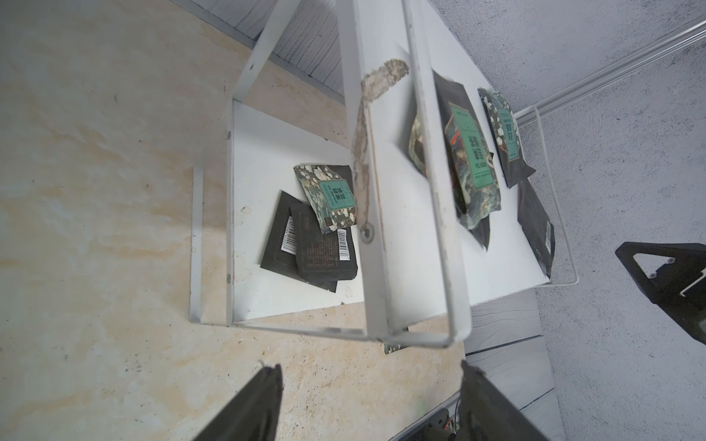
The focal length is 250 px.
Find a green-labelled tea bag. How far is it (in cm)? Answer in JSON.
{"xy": [516, 169], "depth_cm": 22.7}
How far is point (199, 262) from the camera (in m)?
0.333
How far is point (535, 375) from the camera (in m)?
0.681
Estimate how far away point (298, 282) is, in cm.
25.0
